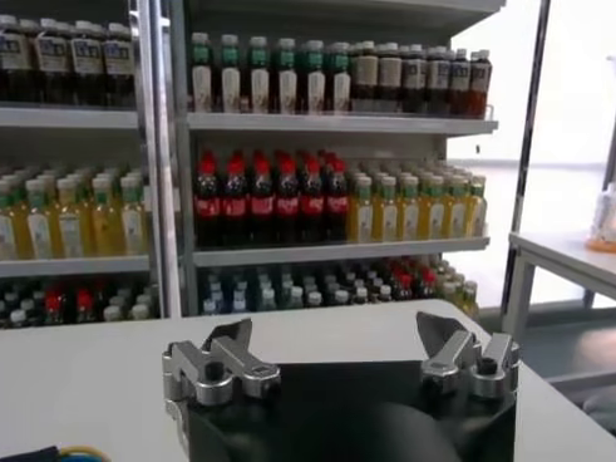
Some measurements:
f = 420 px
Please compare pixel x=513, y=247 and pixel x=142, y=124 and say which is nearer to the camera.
pixel x=142, y=124
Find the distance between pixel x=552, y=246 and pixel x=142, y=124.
101.1 cm
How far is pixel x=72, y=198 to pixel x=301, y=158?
62.5 cm
